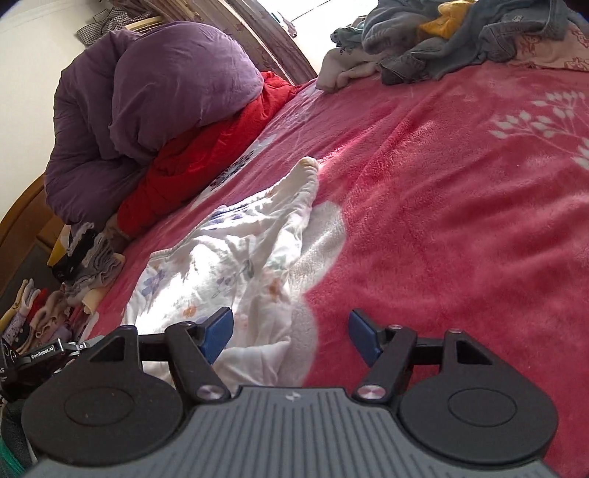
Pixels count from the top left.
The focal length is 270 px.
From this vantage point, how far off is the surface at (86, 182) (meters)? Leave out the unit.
0.667
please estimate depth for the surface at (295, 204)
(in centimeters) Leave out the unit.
23.5
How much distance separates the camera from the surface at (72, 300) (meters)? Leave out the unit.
0.598
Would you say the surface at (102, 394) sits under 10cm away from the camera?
yes
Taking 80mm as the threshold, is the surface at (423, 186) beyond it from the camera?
yes
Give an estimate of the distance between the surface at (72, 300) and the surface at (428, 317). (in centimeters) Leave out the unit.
85.5
